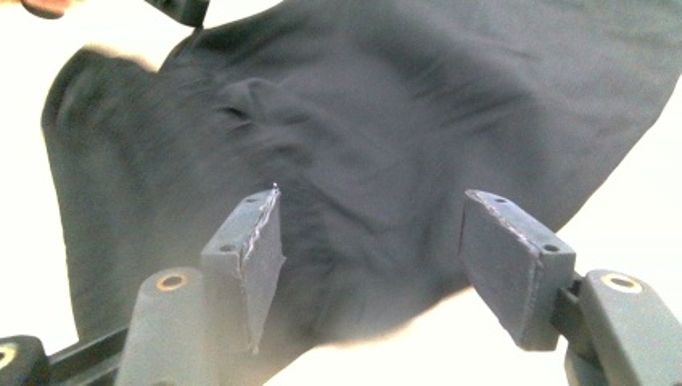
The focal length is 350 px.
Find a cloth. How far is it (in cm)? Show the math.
Pixel: (362, 161)
Opposite edges: (53, 177), (607, 177)
Span in the image = 607 − 53 = 554 px
Physical span ≈ 31.9 cm
Distance from the camera = focal length × physical span ÷ span in the image = 350 × 31.9 ÷ 554 = 20.2 cm
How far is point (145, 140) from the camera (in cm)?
22.4
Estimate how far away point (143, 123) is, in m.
0.233
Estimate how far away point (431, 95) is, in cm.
21.4
